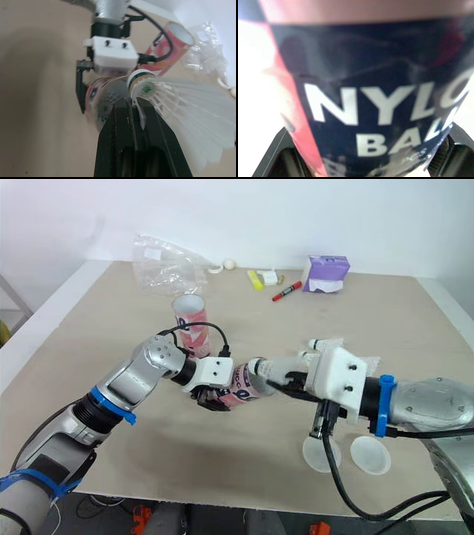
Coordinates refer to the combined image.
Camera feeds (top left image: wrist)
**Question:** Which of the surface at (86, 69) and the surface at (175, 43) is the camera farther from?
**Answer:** the surface at (175, 43)

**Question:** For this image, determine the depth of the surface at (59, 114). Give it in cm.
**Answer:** around 23.5 cm

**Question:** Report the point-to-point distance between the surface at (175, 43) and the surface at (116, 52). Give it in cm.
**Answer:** around 16.0 cm

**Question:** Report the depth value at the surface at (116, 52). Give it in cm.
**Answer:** around 15.2 cm

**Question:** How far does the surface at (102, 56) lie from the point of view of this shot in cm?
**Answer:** around 14.5 cm

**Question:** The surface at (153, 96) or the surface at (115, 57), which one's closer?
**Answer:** the surface at (153, 96)

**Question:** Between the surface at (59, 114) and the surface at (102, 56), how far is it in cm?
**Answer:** around 14.2 cm

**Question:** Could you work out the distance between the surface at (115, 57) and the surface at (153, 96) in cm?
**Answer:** around 5.6 cm

